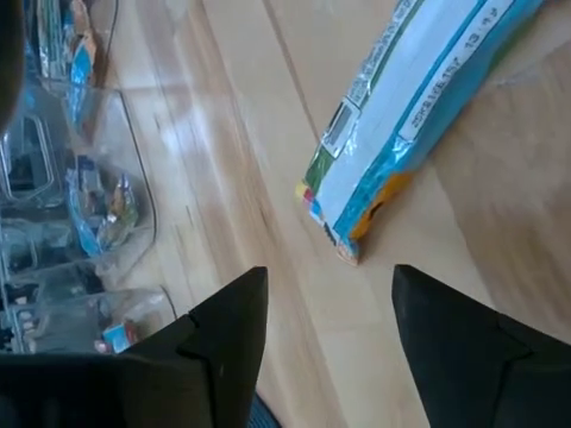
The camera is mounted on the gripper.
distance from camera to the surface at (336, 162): 5.3 inches
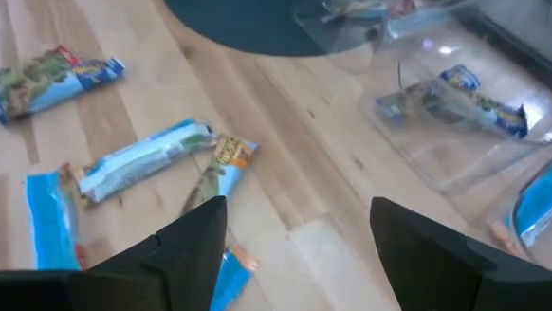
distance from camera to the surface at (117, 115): 13.1 inches
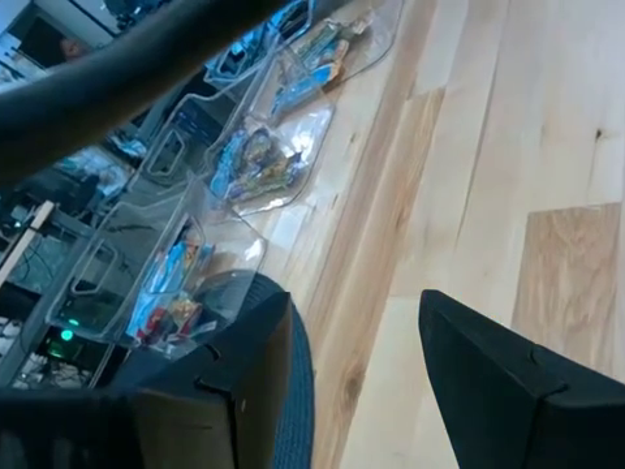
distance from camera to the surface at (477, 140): 12.2 inches
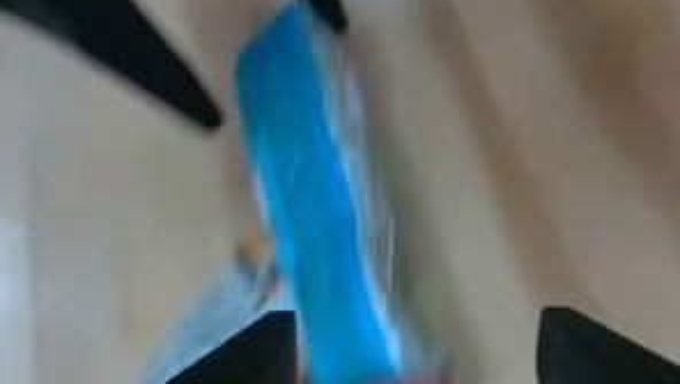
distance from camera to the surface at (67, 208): 10.8 inches
